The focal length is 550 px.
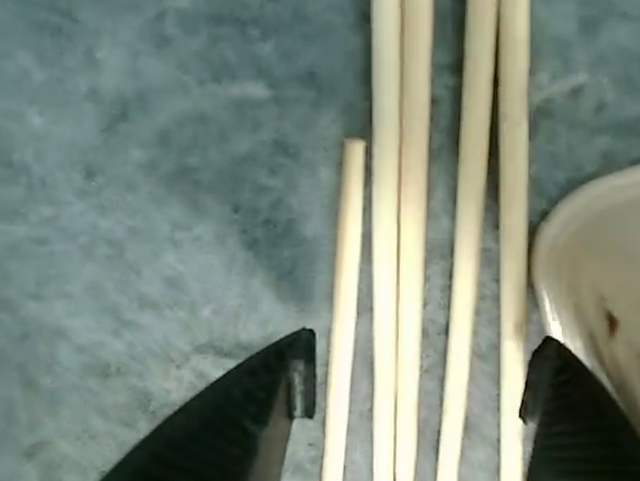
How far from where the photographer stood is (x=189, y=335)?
134mm

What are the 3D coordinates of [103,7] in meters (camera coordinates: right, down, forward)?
(-0.041, -0.044, 0.109)

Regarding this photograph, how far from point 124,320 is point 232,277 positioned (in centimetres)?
2.8

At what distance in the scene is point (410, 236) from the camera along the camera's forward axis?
0.12 meters

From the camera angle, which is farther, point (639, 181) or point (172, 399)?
point (172, 399)

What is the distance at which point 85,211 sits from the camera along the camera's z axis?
0.405 ft

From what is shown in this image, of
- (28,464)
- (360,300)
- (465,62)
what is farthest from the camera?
(28,464)

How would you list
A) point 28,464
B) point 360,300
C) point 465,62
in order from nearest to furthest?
1. point 465,62
2. point 360,300
3. point 28,464

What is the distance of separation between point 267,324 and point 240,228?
0.080ft

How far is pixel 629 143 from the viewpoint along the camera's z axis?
112 millimetres

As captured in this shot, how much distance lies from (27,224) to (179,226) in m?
0.03

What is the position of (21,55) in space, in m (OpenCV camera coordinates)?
(-0.059, -0.036, 0.112)

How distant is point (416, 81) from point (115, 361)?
9.6 cm

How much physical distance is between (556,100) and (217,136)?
70mm

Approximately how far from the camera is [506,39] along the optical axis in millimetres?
106

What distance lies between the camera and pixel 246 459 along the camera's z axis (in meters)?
0.09

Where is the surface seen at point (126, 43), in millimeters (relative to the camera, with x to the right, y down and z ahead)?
(-38, -38, 111)

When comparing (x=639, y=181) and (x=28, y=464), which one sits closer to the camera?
(x=639, y=181)

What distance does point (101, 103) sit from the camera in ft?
0.38

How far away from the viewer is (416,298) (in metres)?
0.13

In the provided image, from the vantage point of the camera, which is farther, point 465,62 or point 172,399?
point 172,399

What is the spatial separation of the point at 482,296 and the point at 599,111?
0.154ft

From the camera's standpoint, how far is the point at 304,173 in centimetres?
11.8
